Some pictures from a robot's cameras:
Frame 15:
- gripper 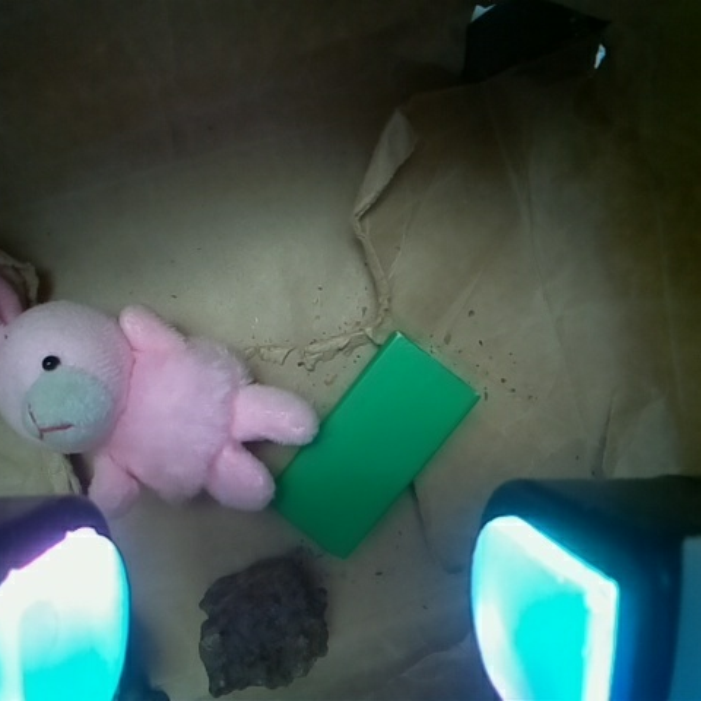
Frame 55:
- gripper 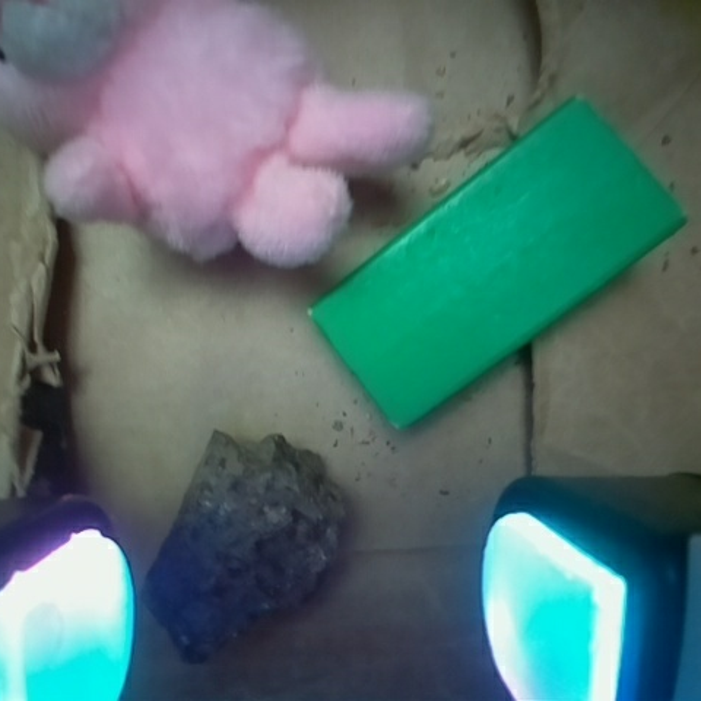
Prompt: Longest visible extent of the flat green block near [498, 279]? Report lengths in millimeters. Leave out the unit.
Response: 60

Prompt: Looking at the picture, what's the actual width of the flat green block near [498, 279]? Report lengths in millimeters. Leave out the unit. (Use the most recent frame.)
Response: 28

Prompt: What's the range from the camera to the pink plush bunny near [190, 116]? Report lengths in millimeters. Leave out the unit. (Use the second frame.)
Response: 73

